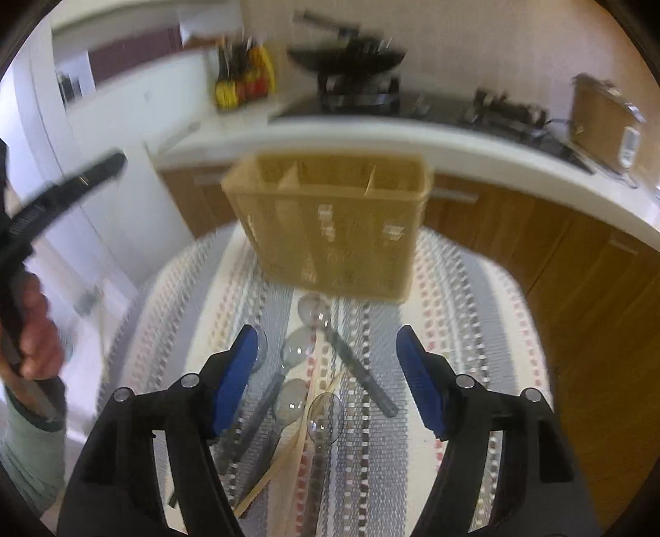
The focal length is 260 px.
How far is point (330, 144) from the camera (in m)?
0.380
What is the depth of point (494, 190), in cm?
34.4
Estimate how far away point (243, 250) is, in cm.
36.9
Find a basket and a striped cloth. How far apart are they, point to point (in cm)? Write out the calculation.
Basket: pixel (331, 224), depth ≈ 20.9 cm
Striped cloth: pixel (466, 310), depth ≈ 25.5 cm
Offset in the image plane ≈ 17.5 cm
Depth offset = 25.5 - 20.9 = 4.6 cm
Total distance = √(offset in the image plane² + depth offset²) = √(17.5² + 4.6²) = 18.1 cm
